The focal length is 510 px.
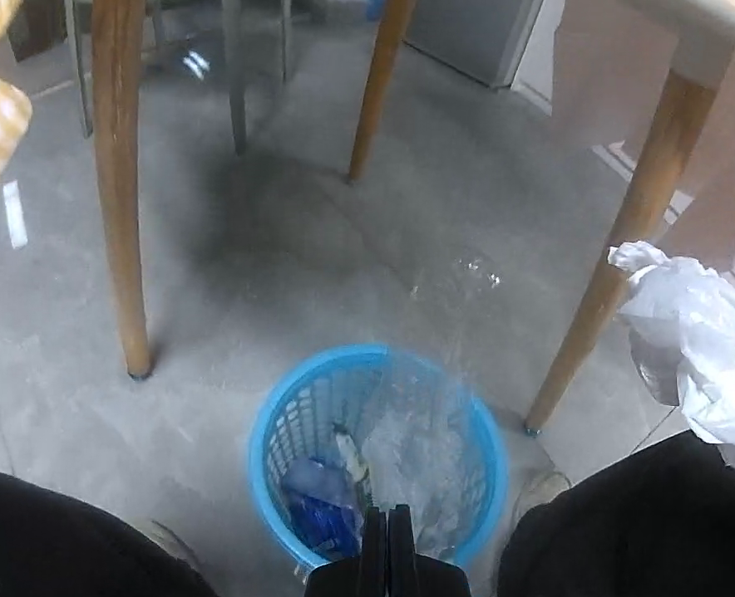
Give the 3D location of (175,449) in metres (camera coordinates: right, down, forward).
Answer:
(-0.277, 0.206, 0.668)

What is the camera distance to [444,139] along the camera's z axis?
4.028ft

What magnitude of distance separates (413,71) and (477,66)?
0.192m

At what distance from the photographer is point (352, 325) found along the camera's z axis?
84.0 centimetres

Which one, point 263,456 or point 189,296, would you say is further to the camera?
point 189,296

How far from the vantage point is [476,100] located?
4.584 feet

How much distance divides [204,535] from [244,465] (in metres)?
0.115

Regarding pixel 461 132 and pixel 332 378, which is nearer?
pixel 332 378

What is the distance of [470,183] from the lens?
3.704 ft

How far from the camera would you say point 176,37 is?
1529mm

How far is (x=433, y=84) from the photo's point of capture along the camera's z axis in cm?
141.7

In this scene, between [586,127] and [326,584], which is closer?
[326,584]

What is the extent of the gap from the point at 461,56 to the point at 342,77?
377 millimetres

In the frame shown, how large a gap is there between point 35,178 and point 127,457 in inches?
31.05

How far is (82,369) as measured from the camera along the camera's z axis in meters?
0.728

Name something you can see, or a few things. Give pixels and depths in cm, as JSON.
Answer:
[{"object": "blue basket", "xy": [284, 418], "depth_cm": 51.7}, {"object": "blue wrapper", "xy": [323, 504], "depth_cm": 54.4}, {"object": "wooden table leg", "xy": [638, 215], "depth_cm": 42.6}]

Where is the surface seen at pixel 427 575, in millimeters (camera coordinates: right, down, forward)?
(11, 53, 87)

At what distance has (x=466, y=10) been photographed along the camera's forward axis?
4.370ft
